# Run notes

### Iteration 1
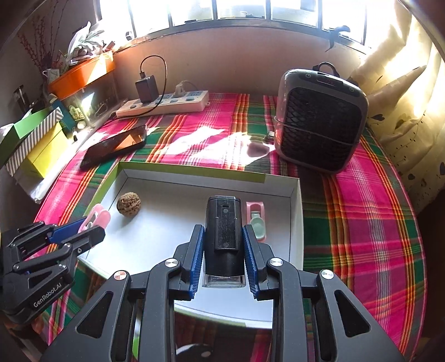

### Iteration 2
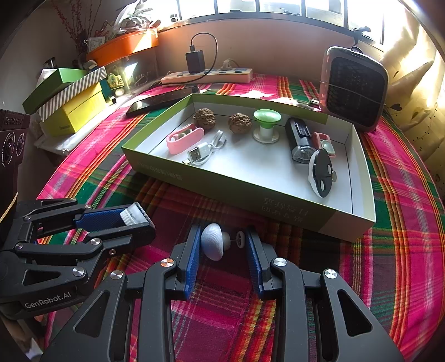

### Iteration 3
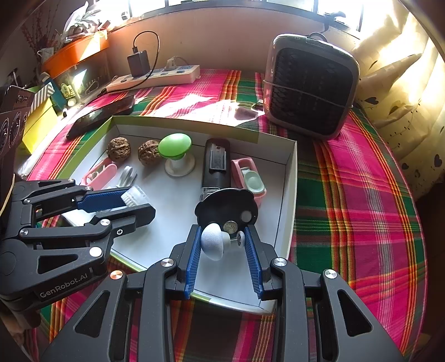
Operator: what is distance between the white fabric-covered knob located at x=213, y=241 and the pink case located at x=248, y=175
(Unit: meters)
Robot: Close to 0.065 metres.
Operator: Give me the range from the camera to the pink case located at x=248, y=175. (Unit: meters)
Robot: 0.142 metres from the camera.
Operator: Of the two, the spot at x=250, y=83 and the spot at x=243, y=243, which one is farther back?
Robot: It would be the spot at x=250, y=83.
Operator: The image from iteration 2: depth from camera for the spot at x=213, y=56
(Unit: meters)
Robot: The spot at x=213, y=56 sits about 0.458 metres away.
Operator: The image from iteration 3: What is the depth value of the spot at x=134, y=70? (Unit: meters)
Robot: That's 0.315 metres.
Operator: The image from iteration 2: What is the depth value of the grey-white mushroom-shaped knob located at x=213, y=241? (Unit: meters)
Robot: Maybe 0.103 metres.
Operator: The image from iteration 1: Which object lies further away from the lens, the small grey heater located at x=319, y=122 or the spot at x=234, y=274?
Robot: The small grey heater located at x=319, y=122, it's more distant.
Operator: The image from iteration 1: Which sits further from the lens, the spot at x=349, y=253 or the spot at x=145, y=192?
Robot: That's the spot at x=145, y=192.
